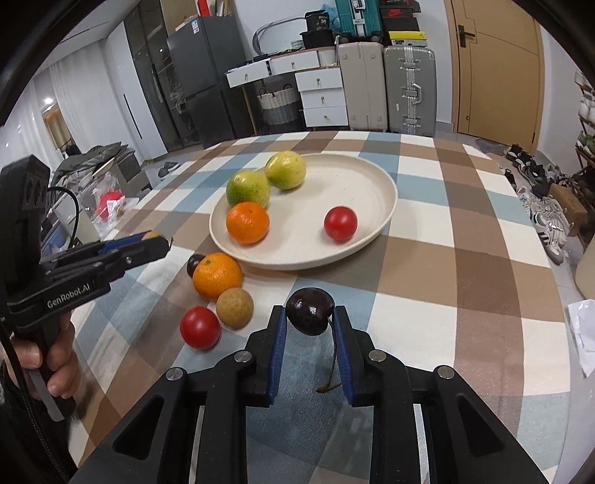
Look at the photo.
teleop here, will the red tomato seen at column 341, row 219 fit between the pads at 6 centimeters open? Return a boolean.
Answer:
true
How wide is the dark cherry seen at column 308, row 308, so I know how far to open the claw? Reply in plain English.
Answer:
Close to 2.3 centimeters.
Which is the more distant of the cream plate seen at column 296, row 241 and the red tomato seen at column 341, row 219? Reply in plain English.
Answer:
The cream plate is deeper.
